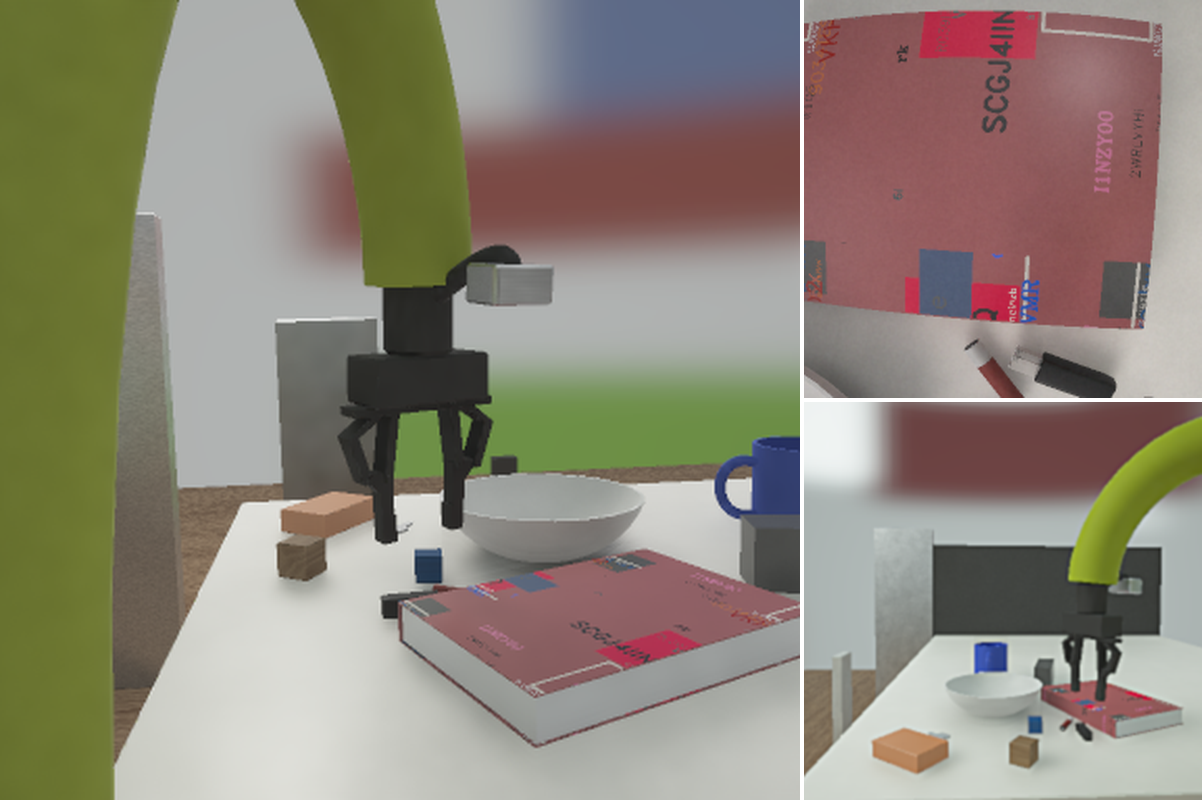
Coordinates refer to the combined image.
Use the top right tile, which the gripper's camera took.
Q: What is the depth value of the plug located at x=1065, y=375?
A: 200 mm.
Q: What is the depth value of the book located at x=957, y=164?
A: 192 mm.
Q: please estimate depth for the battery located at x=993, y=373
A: 208 mm.
